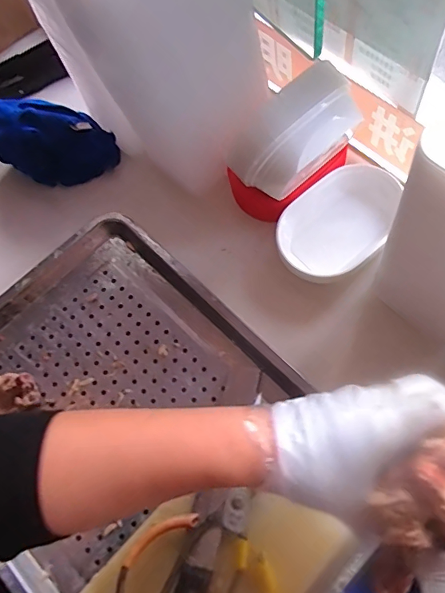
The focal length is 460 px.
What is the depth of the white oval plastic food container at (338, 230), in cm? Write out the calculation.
Edge pixels: (286, 267), (394, 177)
Actual size ≈ 18.4 cm
Size in the image = √((394 − 286)² + (267 − 177)²) = 141 px
Distance = focal length × actual size ÷ size in the image = 460 × 18.4 ÷ 141 = 60.0 cm
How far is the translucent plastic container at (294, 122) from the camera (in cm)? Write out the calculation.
Edge pixels: (241, 180), (348, 83)
Actual size ≈ 17.2 cm
Size in the image = √((348 − 241)² + (180 − 83)²) = 144 px
Distance = focal length × actual size ÷ size in the image = 460 × 17.2 ÷ 144 = 54.9 cm
